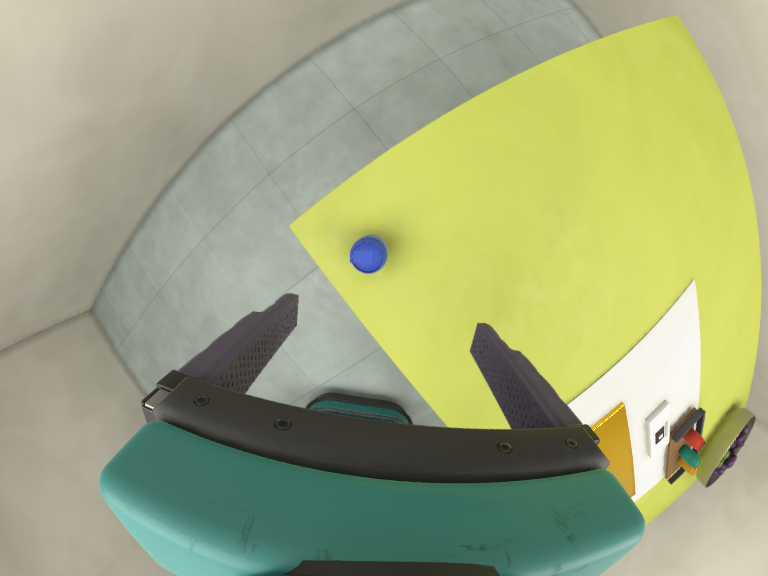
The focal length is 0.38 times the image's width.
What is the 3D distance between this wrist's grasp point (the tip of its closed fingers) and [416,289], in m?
0.19

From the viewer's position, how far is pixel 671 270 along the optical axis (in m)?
0.38

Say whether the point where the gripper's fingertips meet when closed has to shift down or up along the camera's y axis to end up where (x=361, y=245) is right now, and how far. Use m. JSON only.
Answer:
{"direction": "up", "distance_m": 0.069}

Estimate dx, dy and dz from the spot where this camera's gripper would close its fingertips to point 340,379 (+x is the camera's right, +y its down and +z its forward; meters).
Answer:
(-0.194, 0.377, 1.035)

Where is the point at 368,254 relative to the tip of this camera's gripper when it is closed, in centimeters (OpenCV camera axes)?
(-1.8, -6.0, 9.0)

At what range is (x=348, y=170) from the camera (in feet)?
3.42

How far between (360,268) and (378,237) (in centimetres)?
5.4

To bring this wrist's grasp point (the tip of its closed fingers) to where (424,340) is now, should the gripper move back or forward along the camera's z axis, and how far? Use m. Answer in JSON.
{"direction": "forward", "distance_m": 0.205}

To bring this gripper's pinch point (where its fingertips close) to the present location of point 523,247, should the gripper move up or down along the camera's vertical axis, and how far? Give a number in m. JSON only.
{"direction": "up", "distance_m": 0.083}

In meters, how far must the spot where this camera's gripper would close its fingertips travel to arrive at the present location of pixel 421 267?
0.20

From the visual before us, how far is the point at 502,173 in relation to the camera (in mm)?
356

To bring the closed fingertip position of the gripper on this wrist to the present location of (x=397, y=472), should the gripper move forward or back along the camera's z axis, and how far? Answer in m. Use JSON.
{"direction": "back", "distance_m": 0.150}

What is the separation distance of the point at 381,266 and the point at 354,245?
3.6cm

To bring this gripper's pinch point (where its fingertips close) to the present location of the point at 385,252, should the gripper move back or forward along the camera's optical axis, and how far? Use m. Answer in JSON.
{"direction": "forward", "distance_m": 0.098}

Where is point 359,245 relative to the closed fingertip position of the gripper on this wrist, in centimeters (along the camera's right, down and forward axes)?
(-2.7, -6.9, 8.9)

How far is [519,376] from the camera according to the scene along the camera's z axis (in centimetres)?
13.1

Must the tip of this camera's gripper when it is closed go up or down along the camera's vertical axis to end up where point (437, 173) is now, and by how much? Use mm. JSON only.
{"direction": "up", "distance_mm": 175}

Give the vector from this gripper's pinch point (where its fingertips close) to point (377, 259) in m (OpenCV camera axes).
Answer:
(-0.009, -0.055, 0.092)

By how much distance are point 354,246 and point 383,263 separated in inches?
1.38

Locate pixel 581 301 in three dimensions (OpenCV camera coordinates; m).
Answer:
(0.315, 0.022, 0.396)
